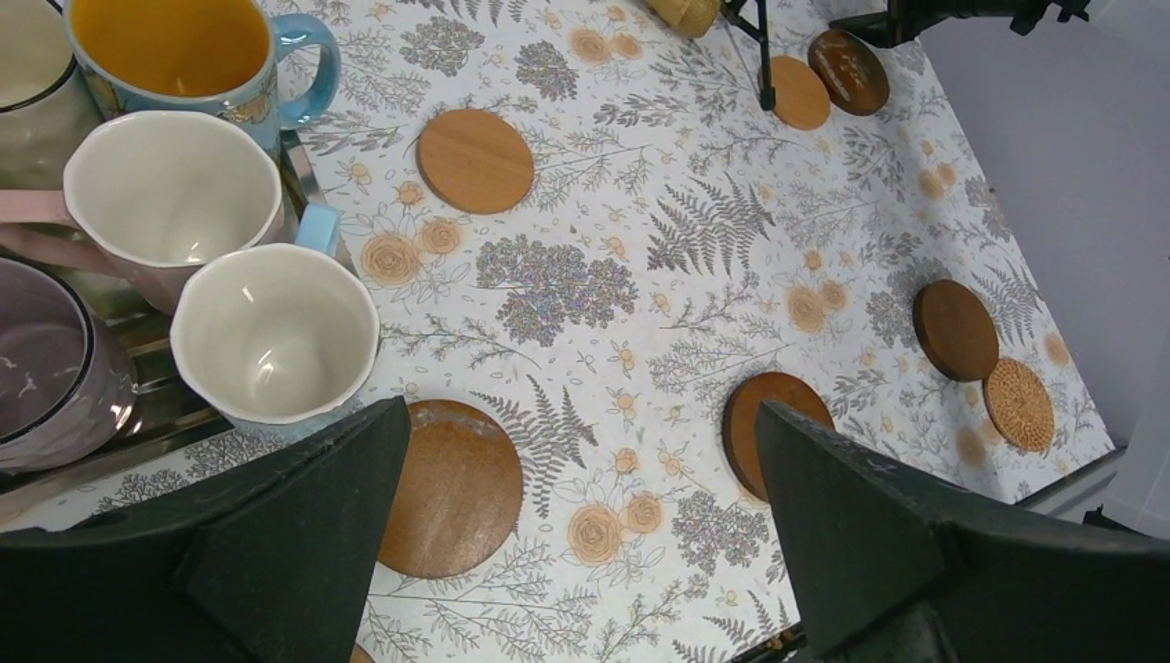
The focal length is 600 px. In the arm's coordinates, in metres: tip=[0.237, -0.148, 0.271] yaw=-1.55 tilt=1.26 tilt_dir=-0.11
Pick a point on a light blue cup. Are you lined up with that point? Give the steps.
Light blue cup: pixel (273, 325)
Going straight down, the gripper lands at: (431, 500)
Offset right in the image ~ -0.095 m
Offset up in the image ~ 0.077 m
Image right, in the arm's axes = (cos(yaw), sin(yaw)) = (cos(-1.55), sin(-1.55)) = (0.021, -1.000)
Image up, in the arm's axes = (-sin(yaw), cos(yaw)) = (1.000, 0.021)
Move = offset right * image right + offset up * image up = -0.095 * (0.021, -1.000) + 0.077 * (1.000, 0.021) = (0.075, 0.097) m
Goal = tip + move = (0.237, -0.148) + (0.075, 0.097) = (0.312, -0.051) m
Distance to move = sqrt(0.075**2 + 0.097**2) = 0.123 m
Lined up (within 0.02 m)? 0.123 >= 0.02, so no
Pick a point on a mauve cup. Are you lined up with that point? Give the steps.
Mauve cup: pixel (46, 348)
Going straight down, the gripper lands at: (431, 500)
Offset right in the image ~ -0.214 m
Offset up in the image ~ 0.072 m
Image right, in the arm's axes = (cos(yaw), sin(yaw)) = (cos(-1.55), sin(-1.55)) = (0.021, -1.000)
Image up, in the arm's axes = (-sin(yaw), cos(yaw)) = (1.000, 0.021)
Move = offset right * image right + offset up * image up = -0.214 * (0.021, -1.000) + 0.072 * (1.000, 0.021) = (0.068, 0.216) m
Goal = tip + move = (0.237, -0.148) + (0.068, 0.216) = (0.305, 0.068) m
Distance to move = sqrt(0.068**2 + 0.216**2) = 0.226 m
Lined up (within 0.02 m)? 0.226 >= 0.02, so no
